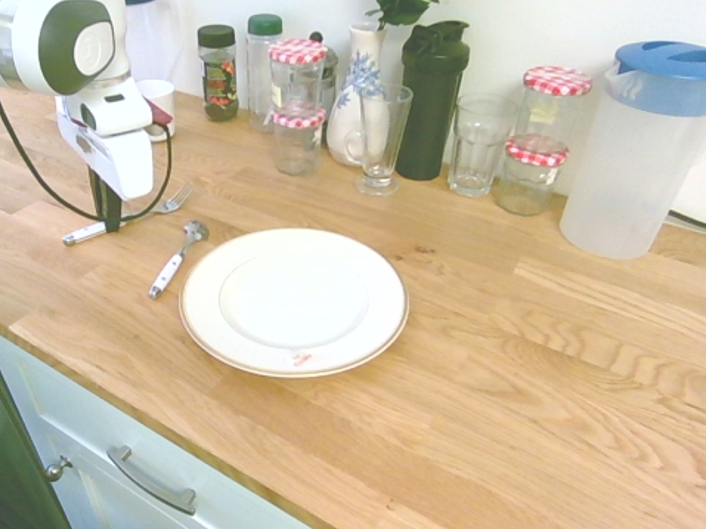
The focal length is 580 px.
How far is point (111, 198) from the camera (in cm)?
74.7
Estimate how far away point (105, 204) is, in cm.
74.8
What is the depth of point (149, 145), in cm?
65.0
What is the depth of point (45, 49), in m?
0.51
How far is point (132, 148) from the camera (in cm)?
63.9
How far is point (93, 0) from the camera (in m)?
0.56
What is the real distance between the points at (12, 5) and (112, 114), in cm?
14.0
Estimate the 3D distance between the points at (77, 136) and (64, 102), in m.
0.08
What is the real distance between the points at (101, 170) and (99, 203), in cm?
8.0
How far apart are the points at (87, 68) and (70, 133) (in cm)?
20.9
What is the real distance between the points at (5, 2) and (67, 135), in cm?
24.8
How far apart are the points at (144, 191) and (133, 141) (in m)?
0.06
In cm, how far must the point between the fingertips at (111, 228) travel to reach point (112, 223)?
1.7
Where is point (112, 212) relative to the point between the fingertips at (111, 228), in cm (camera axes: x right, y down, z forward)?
1.1, -1.9, -3.0
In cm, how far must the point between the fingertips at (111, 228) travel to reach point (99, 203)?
4.4
